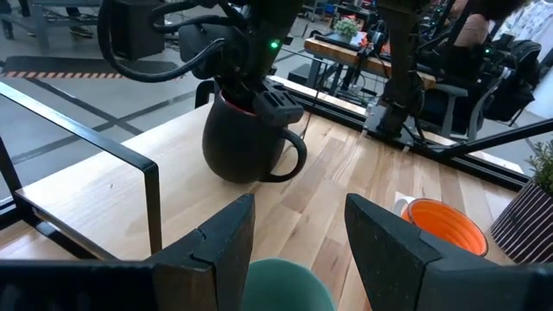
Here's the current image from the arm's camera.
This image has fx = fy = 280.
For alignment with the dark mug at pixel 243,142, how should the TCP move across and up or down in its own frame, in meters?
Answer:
left 0.051 m, down 0.037 m
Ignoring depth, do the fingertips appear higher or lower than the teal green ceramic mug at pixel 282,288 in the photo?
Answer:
higher
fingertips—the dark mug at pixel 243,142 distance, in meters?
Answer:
0.217 m
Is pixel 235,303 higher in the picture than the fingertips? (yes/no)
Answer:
no
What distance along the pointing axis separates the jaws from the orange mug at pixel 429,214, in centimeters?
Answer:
20.3 cm
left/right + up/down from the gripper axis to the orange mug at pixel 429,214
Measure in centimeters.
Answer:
right 17.5 cm, down 12.7 cm
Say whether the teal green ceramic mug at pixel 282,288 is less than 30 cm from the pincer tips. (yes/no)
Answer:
yes
